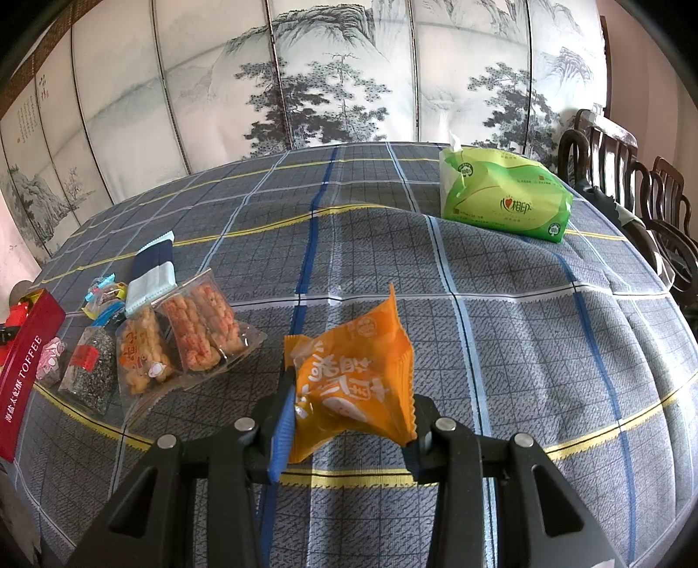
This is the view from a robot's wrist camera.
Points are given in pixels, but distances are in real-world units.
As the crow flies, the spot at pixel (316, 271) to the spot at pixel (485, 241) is 135 mm.
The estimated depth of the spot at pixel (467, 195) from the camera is 206 mm.
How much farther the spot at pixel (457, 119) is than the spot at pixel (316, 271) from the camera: 609 mm.
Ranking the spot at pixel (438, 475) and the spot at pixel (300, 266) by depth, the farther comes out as the spot at pixel (300, 266).
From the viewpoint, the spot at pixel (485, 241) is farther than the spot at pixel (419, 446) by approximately 120 mm.
